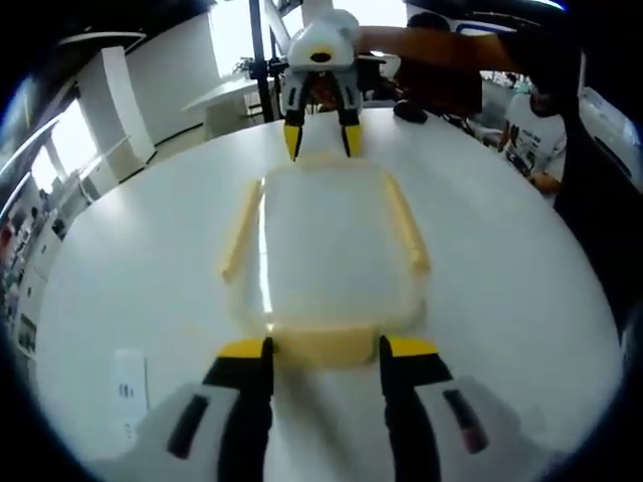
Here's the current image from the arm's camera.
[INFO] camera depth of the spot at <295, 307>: 144 mm
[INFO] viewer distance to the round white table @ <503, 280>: 137 mm
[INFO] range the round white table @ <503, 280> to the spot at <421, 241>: 91 mm
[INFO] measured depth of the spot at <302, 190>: 231 mm
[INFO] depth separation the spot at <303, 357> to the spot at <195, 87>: 2701 mm
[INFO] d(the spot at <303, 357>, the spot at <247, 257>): 100 mm
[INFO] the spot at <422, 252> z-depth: 158 mm
